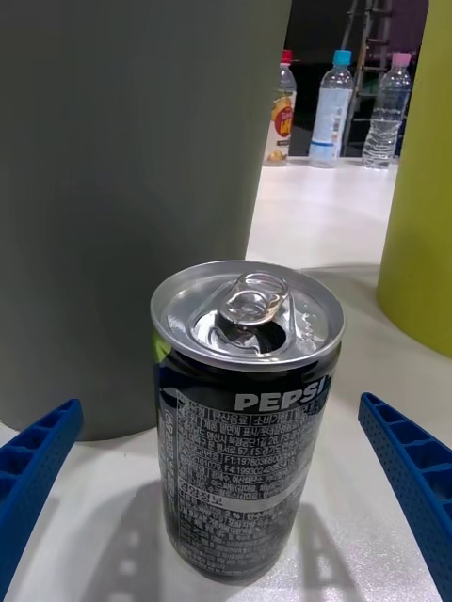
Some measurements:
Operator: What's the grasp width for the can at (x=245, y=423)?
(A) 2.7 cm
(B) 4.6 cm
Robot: B
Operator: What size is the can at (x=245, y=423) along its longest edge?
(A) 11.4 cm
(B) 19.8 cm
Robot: A
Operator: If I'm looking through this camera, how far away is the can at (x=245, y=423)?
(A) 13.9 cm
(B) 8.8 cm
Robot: B
